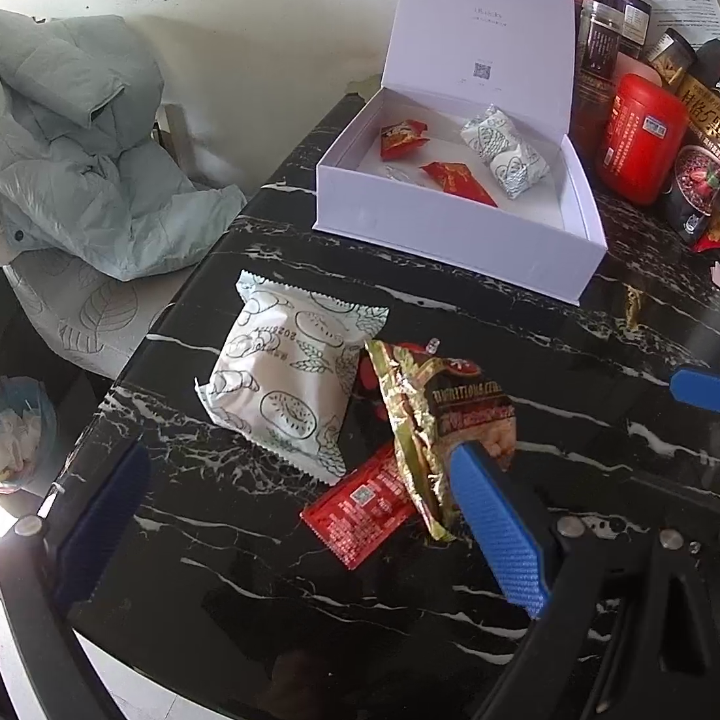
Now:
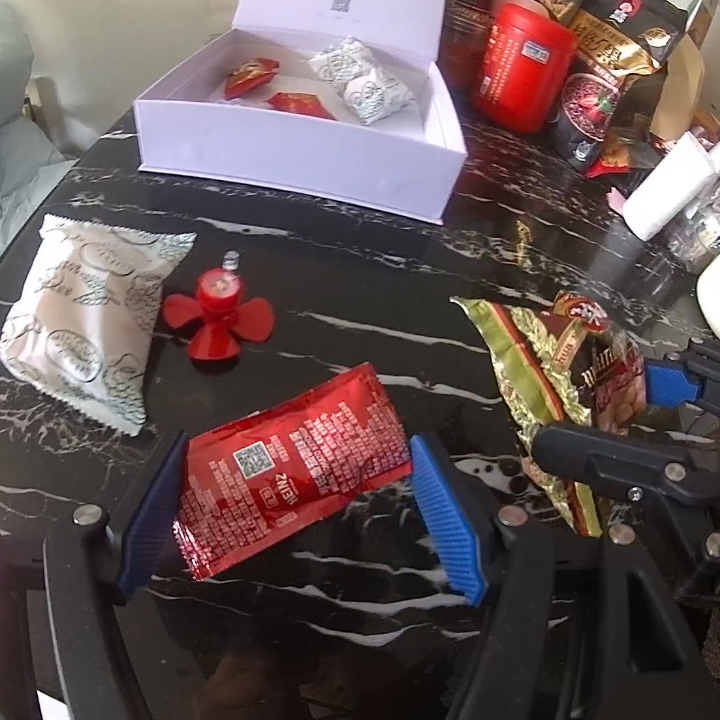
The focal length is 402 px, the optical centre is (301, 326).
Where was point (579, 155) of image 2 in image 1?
[688, 228]
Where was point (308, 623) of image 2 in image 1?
[455, 643]
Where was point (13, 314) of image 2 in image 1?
[220, 367]
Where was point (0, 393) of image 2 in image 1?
[189, 433]
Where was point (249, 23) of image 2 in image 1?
[397, 83]
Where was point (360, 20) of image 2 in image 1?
[500, 88]
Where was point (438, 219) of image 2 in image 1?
[577, 301]
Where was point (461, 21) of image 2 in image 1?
[586, 89]
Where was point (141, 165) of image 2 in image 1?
[315, 224]
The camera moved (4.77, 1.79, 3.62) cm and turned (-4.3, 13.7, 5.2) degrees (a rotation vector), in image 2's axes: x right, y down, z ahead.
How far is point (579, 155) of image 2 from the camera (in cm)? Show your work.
Match in image 1: (688, 228)
Lens distortion: too large to triangulate
Depth ≈ 36.7 cm
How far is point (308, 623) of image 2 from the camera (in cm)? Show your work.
Match in image 1: (455, 643)
Lens distortion: too large to triangulate
Depth ≈ 12.7 cm
